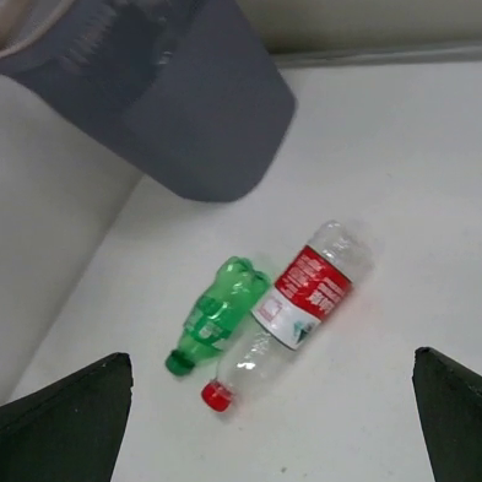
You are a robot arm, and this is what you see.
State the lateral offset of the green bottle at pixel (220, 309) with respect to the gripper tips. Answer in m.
0.069 to the left
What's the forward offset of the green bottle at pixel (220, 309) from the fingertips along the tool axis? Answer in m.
0.249
